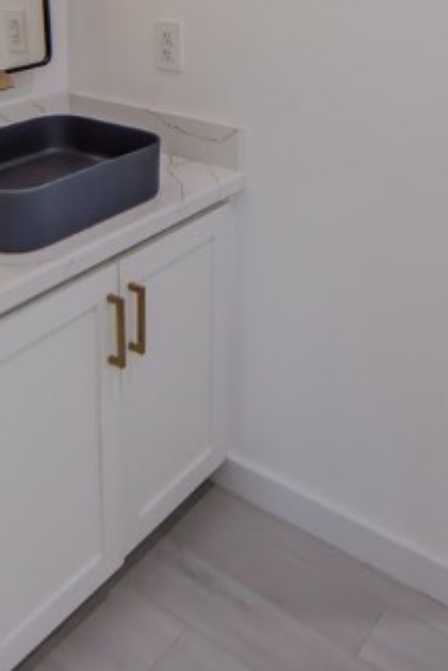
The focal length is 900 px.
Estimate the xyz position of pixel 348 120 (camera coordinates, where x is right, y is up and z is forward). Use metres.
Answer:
(0.26, 0.45, 1.83)

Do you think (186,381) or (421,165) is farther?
(186,381)

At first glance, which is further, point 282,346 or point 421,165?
point 282,346

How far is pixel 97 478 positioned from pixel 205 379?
398mm

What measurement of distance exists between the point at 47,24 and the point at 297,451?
1.21 metres

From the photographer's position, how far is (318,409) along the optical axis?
214 centimetres

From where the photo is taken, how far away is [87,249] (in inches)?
64.3

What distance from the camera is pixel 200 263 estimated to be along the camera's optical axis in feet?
6.60

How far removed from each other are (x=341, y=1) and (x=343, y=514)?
3.85ft

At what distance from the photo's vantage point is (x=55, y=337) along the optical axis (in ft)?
5.38

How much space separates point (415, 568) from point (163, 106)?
121cm

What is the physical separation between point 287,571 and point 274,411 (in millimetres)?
361

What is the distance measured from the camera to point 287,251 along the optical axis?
2056mm

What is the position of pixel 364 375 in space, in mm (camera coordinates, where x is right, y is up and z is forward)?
(313, -83, 2028)

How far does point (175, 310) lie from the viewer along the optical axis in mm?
1968

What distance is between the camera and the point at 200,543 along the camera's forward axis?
7.34 feet

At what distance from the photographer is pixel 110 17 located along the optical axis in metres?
2.13

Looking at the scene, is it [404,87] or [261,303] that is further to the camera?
[261,303]

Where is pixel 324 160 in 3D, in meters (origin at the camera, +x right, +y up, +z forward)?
(0.22, 0.38, 1.90)

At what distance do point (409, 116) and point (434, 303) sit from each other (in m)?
0.39

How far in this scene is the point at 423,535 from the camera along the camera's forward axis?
207 cm
